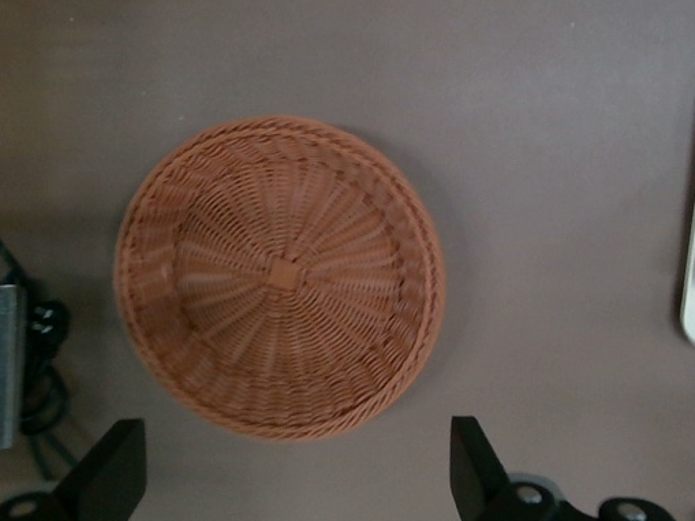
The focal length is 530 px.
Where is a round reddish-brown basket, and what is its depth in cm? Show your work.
Position in the image: (279, 278)
Edges: (163, 159), (399, 395)
Apparent span = sqrt((399 - 163)**2 + (395 - 159)**2) = 334 px
Real span ~ 29.4 cm
Distance = focal length * real span / apparent span = 530 * 29.4 / 334 = 46.7 cm
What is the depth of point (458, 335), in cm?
52.1
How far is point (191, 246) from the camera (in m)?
0.511
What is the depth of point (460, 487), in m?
0.135
